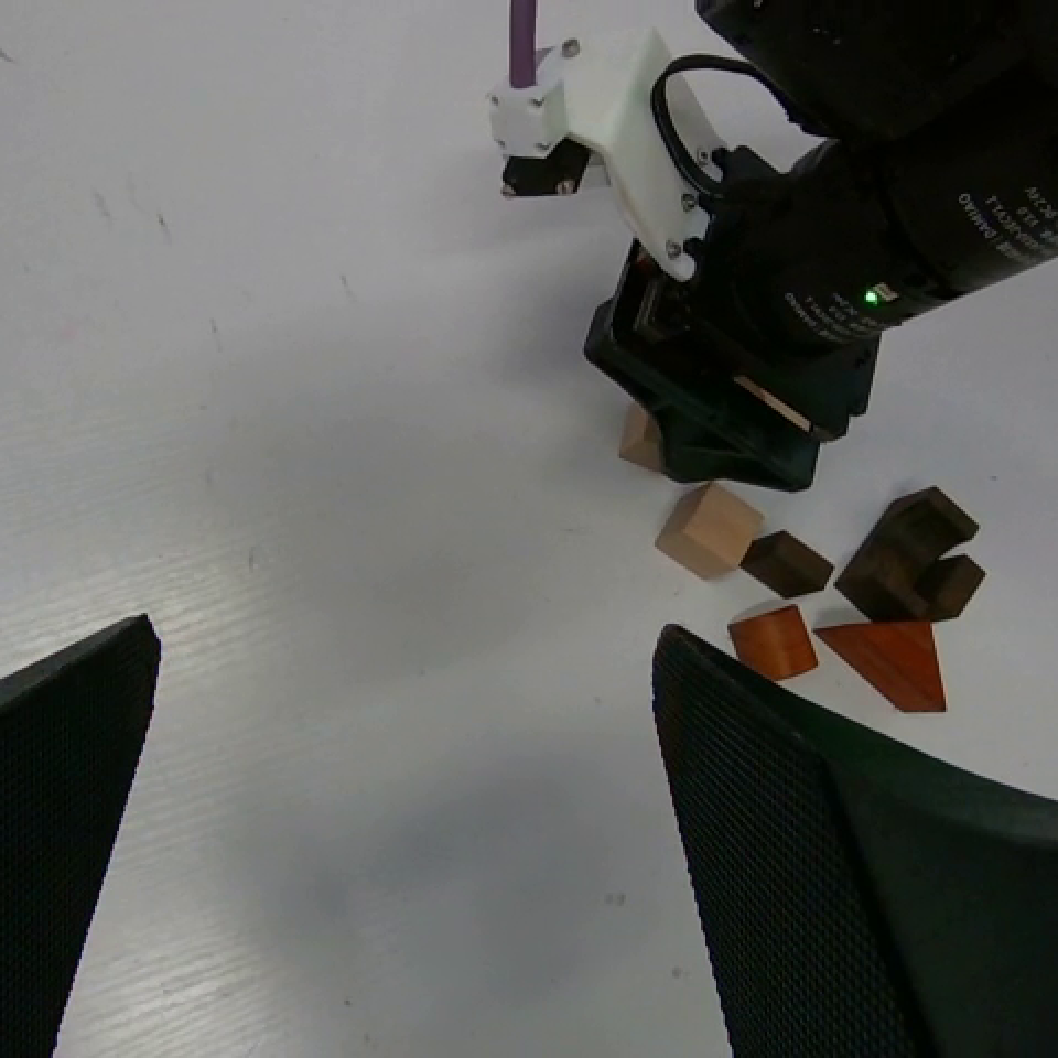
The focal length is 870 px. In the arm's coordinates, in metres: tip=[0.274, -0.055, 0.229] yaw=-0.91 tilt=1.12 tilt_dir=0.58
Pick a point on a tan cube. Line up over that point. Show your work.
Tan cube: at (713, 527)
Where the gripper would land: (335, 698)
Error right in the picture ≈ 0.160 m
Error up in the picture ≈ 0.075 m
Picture right, in the arm's axes = (cos(yaw), sin(yaw)) = (cos(-0.91), sin(-0.91)) = (0.614, -0.790)
Picture up, in the arm's axes = (-sin(yaw), cos(yaw)) = (0.790, 0.614)
Move = error right × picture right + error up × picture up = 0.160 × (0.614, -0.790) + 0.075 × (0.790, 0.614) = (0.157, -0.080) m
Goal = tip + move = (0.274, -0.055) + (0.157, -0.080) = (0.431, -0.135) m
Distance to move = √(0.157² + (-0.080)²) = 0.176 m
Lined up already (within 0.02 m)? 0.176 ≥ 0.02, so no
